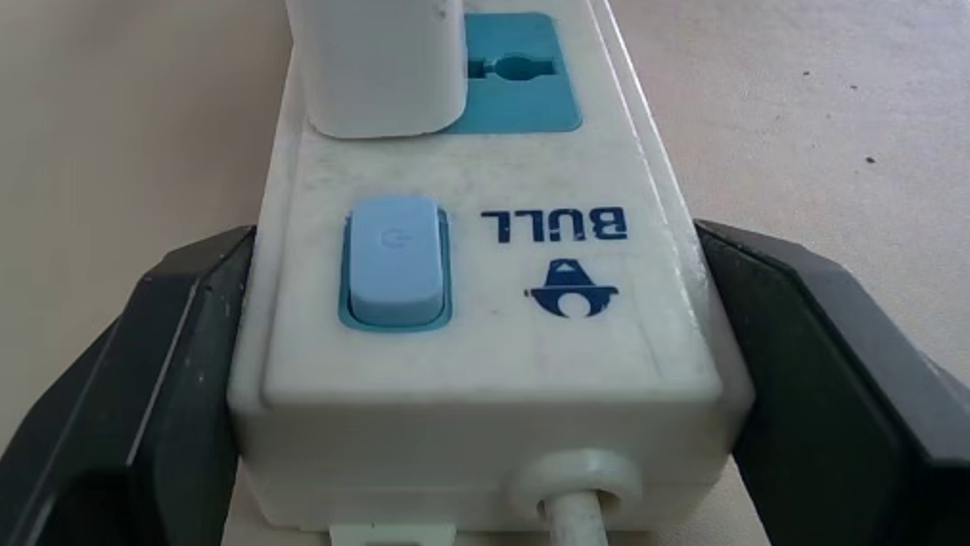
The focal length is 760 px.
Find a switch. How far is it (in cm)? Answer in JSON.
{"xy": [393, 274], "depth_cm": 8.6}
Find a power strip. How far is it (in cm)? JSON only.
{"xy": [581, 370], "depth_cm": 7.9}
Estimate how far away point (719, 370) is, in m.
0.078
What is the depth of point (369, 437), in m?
0.081
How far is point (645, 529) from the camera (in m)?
0.095
